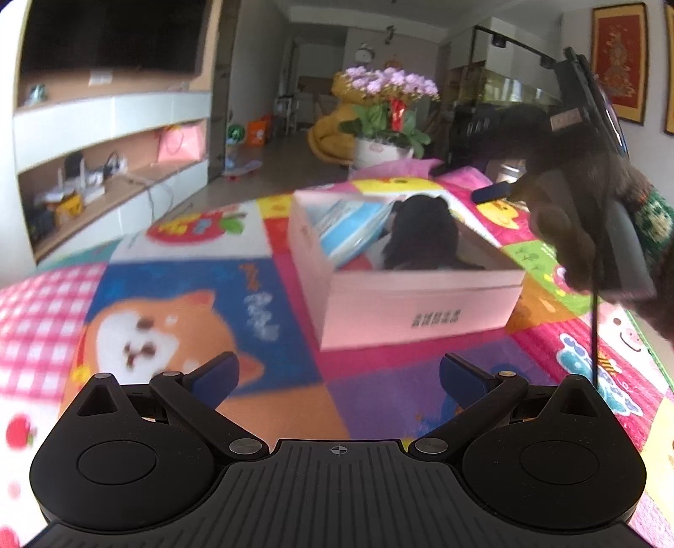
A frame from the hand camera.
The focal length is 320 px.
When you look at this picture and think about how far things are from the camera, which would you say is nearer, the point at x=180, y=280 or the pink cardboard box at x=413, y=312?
pink cardboard box at x=413, y=312
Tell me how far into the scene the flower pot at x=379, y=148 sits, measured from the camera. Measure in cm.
116.0
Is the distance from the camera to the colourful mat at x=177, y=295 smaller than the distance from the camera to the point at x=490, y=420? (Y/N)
N.
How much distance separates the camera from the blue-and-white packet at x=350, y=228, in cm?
29.1
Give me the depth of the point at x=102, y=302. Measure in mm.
238
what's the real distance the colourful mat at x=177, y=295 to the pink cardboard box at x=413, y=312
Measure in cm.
21.2
